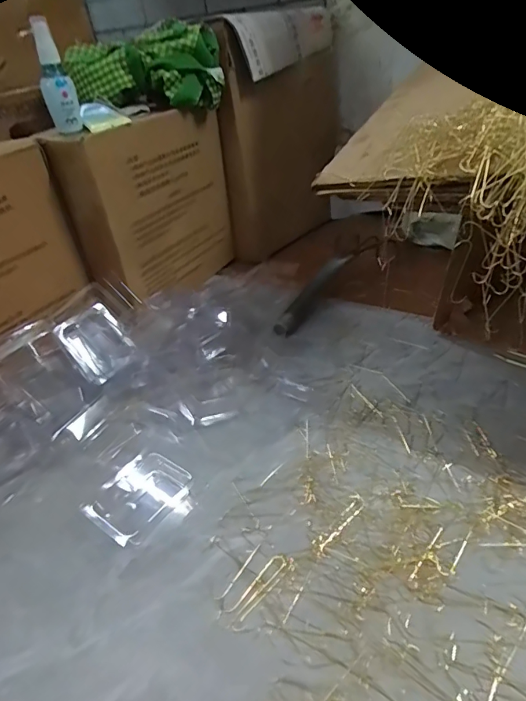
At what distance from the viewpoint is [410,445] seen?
460 millimetres

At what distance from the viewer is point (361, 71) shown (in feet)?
3.127

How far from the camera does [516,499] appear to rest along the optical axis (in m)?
0.394

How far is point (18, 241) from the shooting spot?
1.884 feet

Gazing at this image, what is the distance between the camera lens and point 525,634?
1.017ft

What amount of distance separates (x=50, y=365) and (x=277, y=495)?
1.259 feet

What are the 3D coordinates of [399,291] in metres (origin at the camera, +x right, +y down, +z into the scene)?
(0.217, -0.094, 0.729)

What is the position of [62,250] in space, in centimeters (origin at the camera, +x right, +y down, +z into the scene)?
(-27.1, -13.5, 61.9)

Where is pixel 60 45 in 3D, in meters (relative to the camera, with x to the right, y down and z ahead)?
(-0.309, -0.466, 0.699)

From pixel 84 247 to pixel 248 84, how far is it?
373mm

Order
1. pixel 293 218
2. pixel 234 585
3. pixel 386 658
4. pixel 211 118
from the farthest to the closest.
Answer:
pixel 293 218, pixel 211 118, pixel 234 585, pixel 386 658

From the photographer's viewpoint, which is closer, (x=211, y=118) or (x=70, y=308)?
(x=70, y=308)

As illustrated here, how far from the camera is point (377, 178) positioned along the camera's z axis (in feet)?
1.454

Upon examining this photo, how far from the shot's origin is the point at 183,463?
461mm

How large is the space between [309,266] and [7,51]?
60.9cm

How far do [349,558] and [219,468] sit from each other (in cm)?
15.2

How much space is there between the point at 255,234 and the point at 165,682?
696 mm

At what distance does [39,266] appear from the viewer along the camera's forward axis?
60.4 cm

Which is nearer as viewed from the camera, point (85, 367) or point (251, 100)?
point (85, 367)

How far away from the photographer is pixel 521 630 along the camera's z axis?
12.29 inches

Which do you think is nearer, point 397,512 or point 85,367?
point 397,512

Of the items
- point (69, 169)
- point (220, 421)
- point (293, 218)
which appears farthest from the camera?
point (293, 218)

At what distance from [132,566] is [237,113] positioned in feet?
2.205
